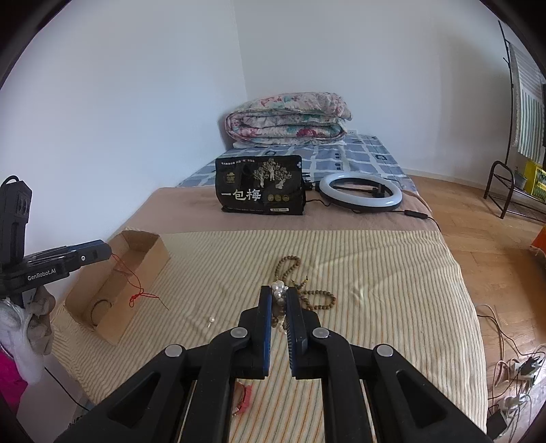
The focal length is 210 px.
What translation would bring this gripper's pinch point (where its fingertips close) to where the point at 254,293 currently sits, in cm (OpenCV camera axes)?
(-3.5, 5.9, 21.8)

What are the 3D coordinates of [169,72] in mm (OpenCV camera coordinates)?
(-492, -771, 661)

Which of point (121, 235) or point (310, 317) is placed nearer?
point (310, 317)

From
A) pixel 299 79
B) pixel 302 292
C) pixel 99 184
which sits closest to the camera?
pixel 302 292

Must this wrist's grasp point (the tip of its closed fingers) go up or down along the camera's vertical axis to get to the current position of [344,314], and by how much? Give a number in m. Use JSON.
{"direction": "down", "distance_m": 0.082}

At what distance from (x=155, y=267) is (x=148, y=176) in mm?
528

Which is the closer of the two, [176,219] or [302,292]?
[302,292]

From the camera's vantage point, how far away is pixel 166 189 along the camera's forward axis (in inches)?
30.13

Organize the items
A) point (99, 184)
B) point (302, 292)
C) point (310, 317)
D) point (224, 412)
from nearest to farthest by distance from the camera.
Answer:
1. point (224, 412)
2. point (310, 317)
3. point (302, 292)
4. point (99, 184)

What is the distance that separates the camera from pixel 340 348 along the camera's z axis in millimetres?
63

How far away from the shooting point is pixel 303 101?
976 millimetres

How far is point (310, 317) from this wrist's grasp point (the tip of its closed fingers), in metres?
0.046

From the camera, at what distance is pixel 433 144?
1241mm

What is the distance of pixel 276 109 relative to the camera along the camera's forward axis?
40.45 inches

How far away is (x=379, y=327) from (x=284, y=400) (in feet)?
0.556

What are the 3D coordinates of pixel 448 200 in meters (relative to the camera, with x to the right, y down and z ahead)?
(1.267, -0.264, 1.125)

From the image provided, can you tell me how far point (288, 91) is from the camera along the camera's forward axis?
134.5 cm

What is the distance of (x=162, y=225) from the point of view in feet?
1.866

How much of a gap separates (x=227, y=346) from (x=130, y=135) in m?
0.855

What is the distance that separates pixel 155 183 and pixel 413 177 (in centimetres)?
183.3

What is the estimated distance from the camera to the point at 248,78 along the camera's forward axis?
1.335 meters

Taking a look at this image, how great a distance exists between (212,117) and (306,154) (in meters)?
0.622

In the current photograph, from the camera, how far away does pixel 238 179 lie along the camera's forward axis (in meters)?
0.530

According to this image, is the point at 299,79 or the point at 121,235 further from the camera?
the point at 299,79

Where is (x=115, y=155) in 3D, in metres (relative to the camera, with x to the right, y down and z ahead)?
(-0.564, -0.290, 0.546)

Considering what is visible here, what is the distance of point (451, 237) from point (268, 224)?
1.041 metres

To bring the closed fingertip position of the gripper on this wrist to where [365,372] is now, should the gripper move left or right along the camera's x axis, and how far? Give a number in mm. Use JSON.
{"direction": "right", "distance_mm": 31}
